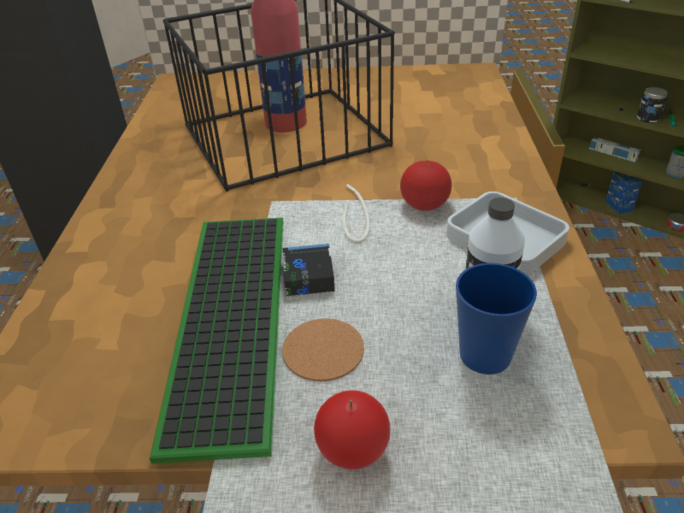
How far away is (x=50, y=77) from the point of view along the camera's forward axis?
6.033 ft

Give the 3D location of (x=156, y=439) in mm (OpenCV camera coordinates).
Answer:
(-204, 200, 674)

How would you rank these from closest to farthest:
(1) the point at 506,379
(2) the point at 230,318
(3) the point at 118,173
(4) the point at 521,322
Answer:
(4) the point at 521,322, (1) the point at 506,379, (2) the point at 230,318, (3) the point at 118,173

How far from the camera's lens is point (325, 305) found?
0.849 meters

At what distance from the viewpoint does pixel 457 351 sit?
77.4 cm

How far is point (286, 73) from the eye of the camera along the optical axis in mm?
1181

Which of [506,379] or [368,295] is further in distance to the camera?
[368,295]

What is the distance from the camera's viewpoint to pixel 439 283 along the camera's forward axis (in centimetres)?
87.6

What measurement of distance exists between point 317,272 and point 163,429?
29.8 centimetres

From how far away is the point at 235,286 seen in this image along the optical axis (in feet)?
2.826

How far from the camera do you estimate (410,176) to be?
977 millimetres

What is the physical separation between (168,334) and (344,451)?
0.326m

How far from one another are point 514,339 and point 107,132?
1796 mm

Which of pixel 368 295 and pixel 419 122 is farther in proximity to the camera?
pixel 419 122

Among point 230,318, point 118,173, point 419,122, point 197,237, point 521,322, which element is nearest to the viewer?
point 521,322

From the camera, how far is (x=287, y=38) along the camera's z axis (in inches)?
45.02

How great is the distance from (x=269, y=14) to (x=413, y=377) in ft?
2.366

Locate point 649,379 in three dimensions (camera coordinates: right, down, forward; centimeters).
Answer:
(93.3, 37.3, 186.7)

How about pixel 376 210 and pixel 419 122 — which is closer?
pixel 376 210

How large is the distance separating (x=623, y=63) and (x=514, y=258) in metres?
1.782

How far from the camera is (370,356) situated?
0.774m

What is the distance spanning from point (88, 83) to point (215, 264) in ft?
4.448

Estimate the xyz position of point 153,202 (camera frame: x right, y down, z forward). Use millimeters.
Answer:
(-329, -95, 1071)
